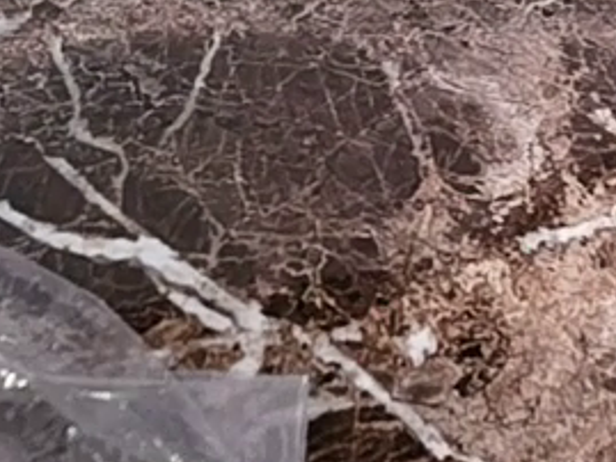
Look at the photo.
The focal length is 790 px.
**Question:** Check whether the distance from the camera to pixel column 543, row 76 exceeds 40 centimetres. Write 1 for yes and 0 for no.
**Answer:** 0

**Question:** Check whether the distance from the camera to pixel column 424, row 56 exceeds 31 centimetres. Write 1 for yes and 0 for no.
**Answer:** 0

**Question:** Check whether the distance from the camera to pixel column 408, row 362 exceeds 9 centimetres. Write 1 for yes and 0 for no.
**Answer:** 1

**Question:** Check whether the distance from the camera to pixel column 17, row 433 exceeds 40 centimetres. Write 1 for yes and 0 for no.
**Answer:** 0

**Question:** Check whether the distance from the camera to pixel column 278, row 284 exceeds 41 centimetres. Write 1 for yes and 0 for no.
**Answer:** 0

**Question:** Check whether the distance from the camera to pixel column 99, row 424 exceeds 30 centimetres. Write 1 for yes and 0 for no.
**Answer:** 0

